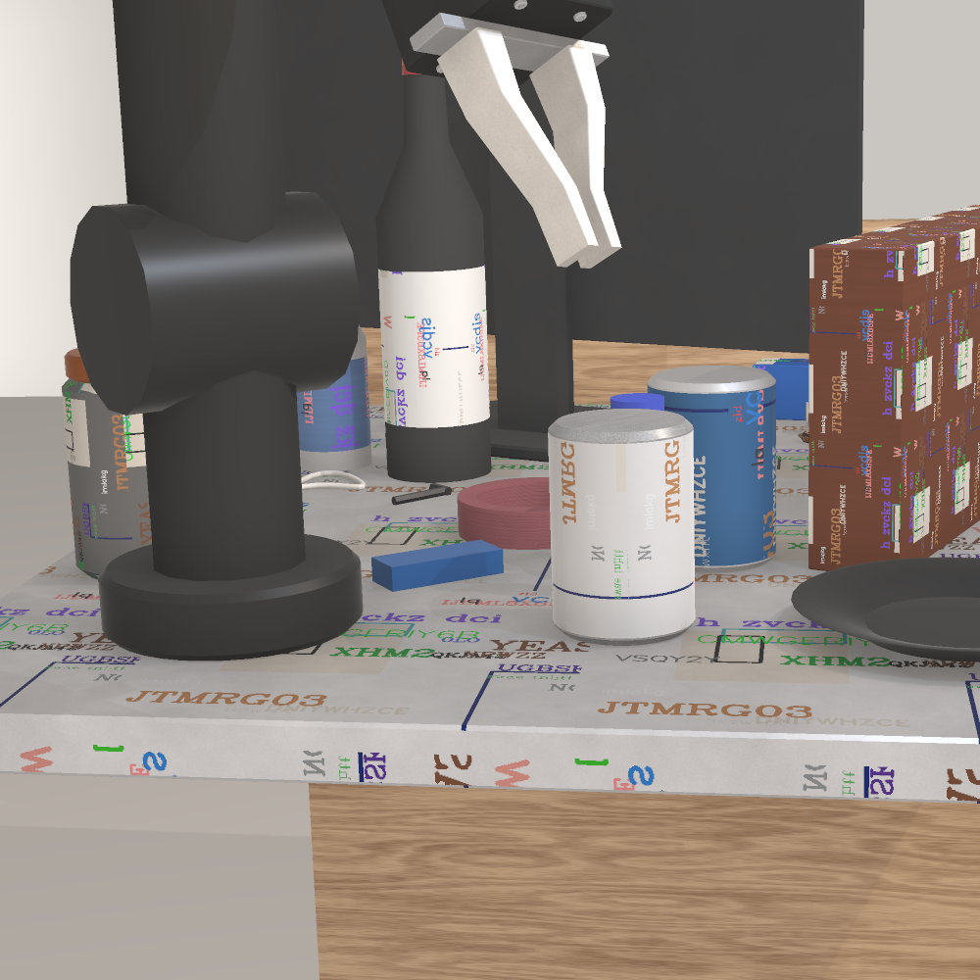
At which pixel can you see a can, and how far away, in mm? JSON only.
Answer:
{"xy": [622, 525], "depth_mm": 951}

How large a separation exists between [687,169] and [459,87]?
708 mm

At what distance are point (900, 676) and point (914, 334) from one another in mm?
236

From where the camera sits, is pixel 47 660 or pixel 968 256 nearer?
pixel 47 660

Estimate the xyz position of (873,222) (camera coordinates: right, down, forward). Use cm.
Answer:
(32.3, -22.5, 161.1)

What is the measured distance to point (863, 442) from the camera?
3.500ft

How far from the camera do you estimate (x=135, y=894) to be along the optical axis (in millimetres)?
2347

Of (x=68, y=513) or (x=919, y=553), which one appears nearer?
(x=919, y=553)

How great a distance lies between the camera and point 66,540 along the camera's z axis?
415.3 centimetres

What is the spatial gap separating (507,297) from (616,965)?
0.687m

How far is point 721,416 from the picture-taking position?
1.076 meters

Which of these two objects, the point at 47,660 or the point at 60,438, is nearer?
the point at 47,660

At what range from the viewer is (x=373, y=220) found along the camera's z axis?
156.0 cm

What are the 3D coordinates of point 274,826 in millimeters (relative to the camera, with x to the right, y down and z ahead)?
(-286, 447, 2542)

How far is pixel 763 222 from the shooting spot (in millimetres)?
1370

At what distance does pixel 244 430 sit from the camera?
97.0cm

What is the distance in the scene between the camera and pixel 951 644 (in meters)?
0.940

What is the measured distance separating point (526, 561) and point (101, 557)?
0.819ft
